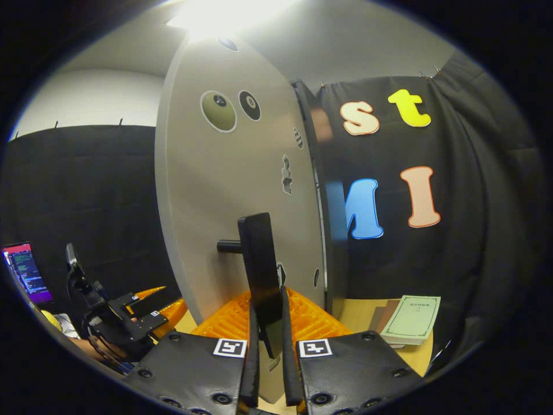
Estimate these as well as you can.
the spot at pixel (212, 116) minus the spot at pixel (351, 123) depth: -26 in.
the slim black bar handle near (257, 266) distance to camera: 4 in.
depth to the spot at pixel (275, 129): 10 in.
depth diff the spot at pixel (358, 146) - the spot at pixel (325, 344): 28 in.
